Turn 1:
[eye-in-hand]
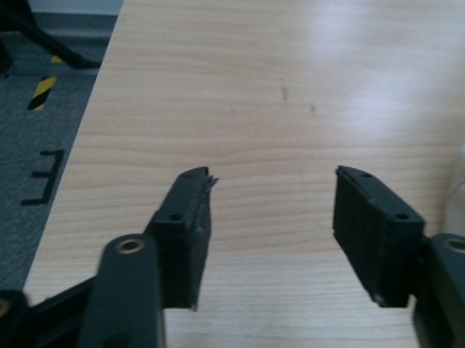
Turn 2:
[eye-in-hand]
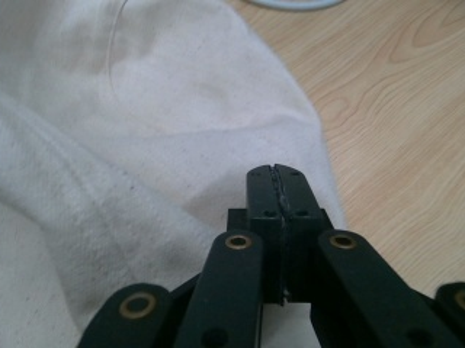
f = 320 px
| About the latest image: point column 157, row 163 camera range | 16.8 centimetres |
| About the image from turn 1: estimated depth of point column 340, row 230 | 9.5 centimetres |
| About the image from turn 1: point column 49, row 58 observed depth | 142.3 centimetres |
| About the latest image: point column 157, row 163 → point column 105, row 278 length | 6.5 centimetres |
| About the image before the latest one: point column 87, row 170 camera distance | 19.6 centimetres |
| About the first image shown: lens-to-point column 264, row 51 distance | 29.5 centimetres |
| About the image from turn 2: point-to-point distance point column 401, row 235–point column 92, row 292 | 14.7 centimetres |
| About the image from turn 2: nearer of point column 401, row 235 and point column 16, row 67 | point column 401, row 235 |
